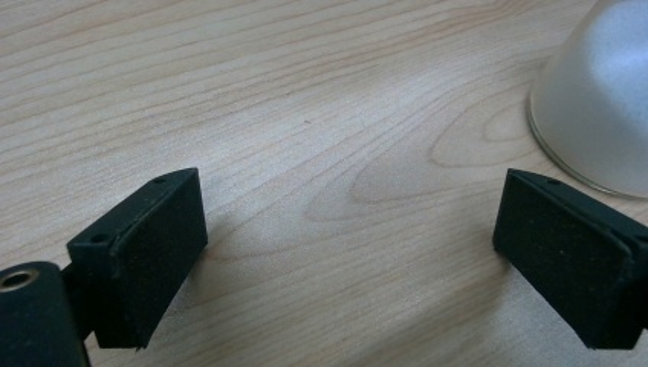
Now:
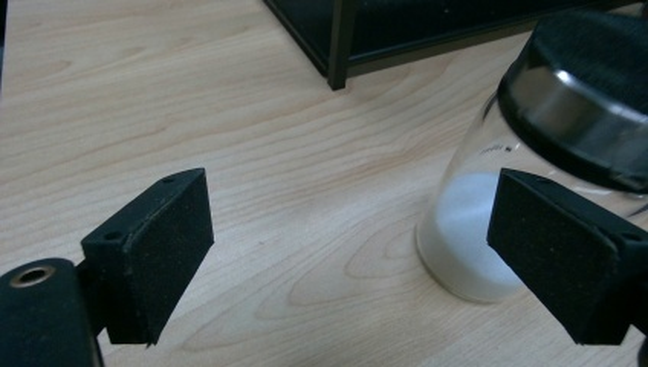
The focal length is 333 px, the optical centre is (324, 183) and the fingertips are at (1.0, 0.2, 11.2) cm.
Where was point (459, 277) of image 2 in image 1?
[611, 161]
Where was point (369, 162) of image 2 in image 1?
[450, 18]
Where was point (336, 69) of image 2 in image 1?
out of view
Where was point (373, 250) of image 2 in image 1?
[467, 129]
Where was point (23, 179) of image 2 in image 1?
out of view
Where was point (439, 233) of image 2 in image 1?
[596, 86]
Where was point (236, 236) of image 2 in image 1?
[271, 113]
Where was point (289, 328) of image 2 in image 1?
[355, 231]
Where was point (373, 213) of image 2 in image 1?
[463, 82]
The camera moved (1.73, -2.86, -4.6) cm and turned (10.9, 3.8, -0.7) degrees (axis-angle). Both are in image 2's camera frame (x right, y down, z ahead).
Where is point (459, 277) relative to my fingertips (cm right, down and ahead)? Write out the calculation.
In image 1: (611, 161)
Lens distortion: small
With the camera's turn undone = (611, 161) rotated by (-10.9, -3.8, 0.7) degrees = (576, 227)
Parallax in x = 576 − 459 = 117 px
Pixels from centre = 576 − 324 = 252 px
Depth = (focal length × move right − pixels from centre × move ahead) / parallax = (333 × 1.73 − 252 × (-4.6)) / 117 = (576.09 − (-1159.2)) / 117 = 1735.29 / 117 = 14.8 cm
Right of the camera = (x − centre x) × depth / focal length = (459 − 324) × 14.8 / 333 = 6.0 cm
Down from the camera = (y − centre y) × depth / focal length = (277 − 183) × 14.8 / 333 = 4.2 cm
From the fingertips = (right, down, depth) − fingertips = (6.0, 4.2, 14.8) − (1.0, 0.2, 11.2) = (5.0, 4.0, 3.6) cm
Is that point where the fingertips would close? no
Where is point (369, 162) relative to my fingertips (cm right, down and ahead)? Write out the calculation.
In image 1: (450, 18)
Lens distortion: small
With the camera's turn undone = (450, 18) rotated by (-10.9, -3.8, 0.7) degrees = (419, 95)
Parallax in y = 95 − 162 = -67 px
Pixels from centre = 95 − 183 = -88 px
Depth = (focal length × move down − pixels from centre × move ahead) / parallax = (333 × (-2.86) − (-88) × (-4.6)) / (-67) = (-952.38 − 404.8) / (-67) = -1357.18 / (-67) = 20.3 cm
Right of the camera = (x − centre x) × depth / focal length = (369 − 324) × 20.3 / 333 = 2.7 cm
Down from the camera = (y − centre y) × depth / focal length = (162 − 183) × 20.3 / 333 = -1.3 cm
From the fingertips = (right, down, depth) − fingertips = (2.7, -1.3, 20.3) − (1.0, 0.2, 11.2) = (1.7, -1.5, 9.1) cm
Is that point where the fingertips would close? no
